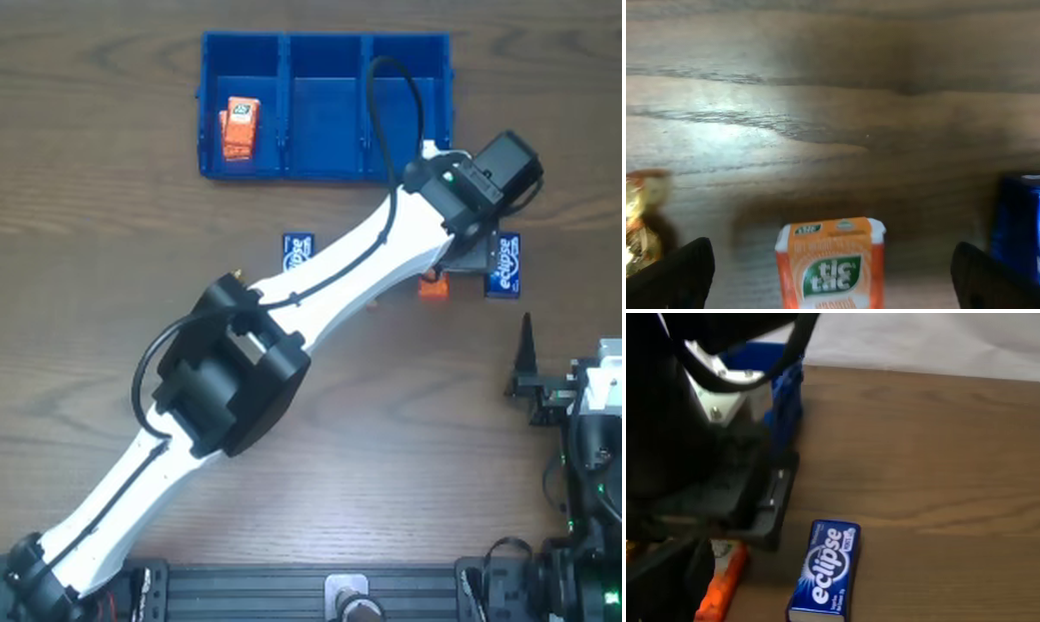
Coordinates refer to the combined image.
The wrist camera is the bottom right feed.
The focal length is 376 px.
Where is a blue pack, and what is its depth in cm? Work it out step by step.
Position in the image: (826, 567)
Opposite edges: (801, 569), (854, 575)
Size in pixels = √((854 - 801)² + (575 - 569)²) = 53 px
Actual size ≈ 3.6 cm
Distance from the camera = focal length × actual size / size in pixels = 376 × 3.6 / 53 = 25.5 cm
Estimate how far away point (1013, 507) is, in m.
0.357
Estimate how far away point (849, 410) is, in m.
0.487
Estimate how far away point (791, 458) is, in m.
0.233
